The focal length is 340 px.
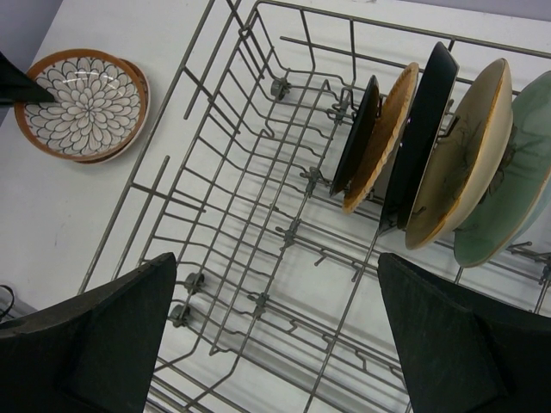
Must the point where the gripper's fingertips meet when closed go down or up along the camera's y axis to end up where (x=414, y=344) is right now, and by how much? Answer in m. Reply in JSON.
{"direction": "down", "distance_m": 0.021}

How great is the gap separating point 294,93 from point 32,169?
0.523 m

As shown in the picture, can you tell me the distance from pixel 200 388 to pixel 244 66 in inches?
20.17

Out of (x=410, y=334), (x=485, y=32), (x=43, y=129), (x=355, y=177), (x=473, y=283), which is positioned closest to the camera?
(x=410, y=334)

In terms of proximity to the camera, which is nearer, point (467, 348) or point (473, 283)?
point (467, 348)

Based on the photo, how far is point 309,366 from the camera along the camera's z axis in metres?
0.453

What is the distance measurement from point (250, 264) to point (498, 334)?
443 mm

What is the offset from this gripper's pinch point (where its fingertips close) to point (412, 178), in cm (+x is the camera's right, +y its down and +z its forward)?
(11.6, -4.9, 14.0)

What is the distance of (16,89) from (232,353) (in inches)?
21.12

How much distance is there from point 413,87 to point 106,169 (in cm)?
52.7

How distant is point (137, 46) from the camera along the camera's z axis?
639 millimetres

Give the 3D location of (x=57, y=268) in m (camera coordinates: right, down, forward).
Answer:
(-0.391, 0.106, 0.589)

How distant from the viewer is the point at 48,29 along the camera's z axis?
2.420 ft

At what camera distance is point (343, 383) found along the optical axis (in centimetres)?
43.9

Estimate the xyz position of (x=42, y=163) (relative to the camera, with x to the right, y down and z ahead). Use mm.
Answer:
(-454, -88, 641)

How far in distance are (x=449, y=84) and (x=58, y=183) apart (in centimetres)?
65.2

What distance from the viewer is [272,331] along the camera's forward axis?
0.474 meters

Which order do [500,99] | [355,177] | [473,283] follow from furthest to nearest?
1. [473,283]
2. [355,177]
3. [500,99]

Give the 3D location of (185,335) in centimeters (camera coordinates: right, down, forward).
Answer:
(-14.2, 19.1, 51.0)

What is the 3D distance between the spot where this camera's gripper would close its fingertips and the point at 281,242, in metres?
0.345

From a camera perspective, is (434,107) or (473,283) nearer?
(434,107)

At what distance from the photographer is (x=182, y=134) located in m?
0.577

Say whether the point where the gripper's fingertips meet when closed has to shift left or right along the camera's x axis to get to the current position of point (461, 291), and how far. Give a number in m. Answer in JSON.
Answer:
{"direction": "right", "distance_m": 0.054}

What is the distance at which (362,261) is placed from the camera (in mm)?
457

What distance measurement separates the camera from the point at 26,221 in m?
0.625

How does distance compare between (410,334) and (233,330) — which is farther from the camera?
(233,330)

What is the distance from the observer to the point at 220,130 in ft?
1.837
